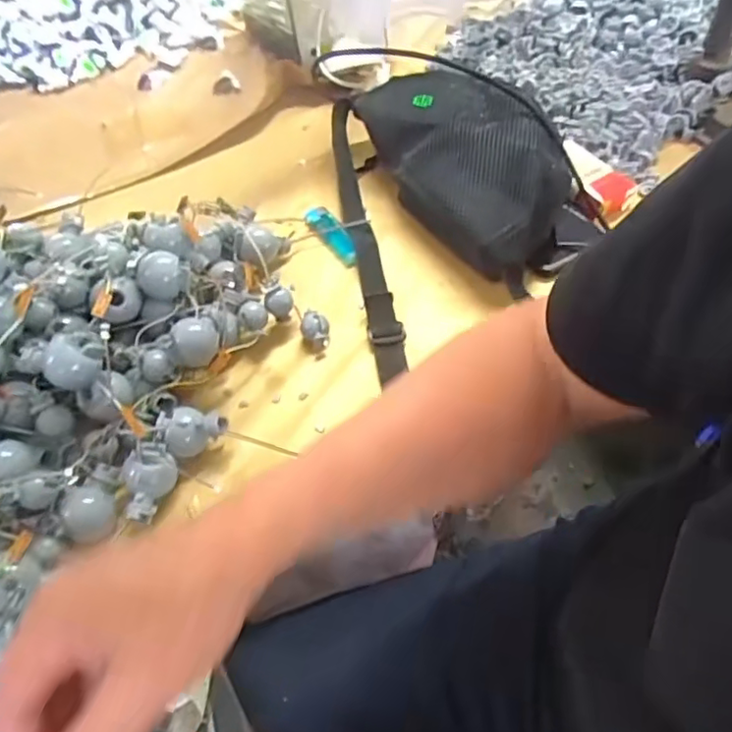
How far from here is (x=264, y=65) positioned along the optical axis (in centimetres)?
75.4

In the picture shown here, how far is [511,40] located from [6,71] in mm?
645

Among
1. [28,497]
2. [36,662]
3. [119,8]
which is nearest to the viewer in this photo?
[36,662]

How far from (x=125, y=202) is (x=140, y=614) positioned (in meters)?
0.51

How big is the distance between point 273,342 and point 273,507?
233 mm

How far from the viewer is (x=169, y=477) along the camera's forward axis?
425mm

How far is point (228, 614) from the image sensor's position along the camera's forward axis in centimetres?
26.8

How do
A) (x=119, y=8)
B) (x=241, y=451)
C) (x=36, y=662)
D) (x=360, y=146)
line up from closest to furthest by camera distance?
(x=36, y=662)
(x=241, y=451)
(x=360, y=146)
(x=119, y=8)

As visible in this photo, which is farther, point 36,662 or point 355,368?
point 355,368

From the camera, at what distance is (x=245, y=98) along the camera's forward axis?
715 millimetres

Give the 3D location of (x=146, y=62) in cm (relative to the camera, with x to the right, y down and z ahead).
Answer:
(-28.8, -40.0, 80.3)

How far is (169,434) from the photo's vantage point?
0.44 m

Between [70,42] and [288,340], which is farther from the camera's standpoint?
[70,42]

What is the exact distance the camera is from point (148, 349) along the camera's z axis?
1.494 feet

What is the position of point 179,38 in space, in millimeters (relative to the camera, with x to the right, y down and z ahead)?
(-255, -448, 833)

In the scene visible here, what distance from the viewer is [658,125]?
62.8cm

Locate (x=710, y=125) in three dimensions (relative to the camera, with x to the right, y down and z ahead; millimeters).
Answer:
(359, -251, 624)

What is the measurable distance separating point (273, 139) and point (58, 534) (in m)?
0.48

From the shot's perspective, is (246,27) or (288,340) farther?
(246,27)

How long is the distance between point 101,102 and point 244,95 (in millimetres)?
168

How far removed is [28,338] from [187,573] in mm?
258

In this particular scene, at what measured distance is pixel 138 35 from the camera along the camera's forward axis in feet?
2.70

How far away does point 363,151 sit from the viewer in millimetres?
660
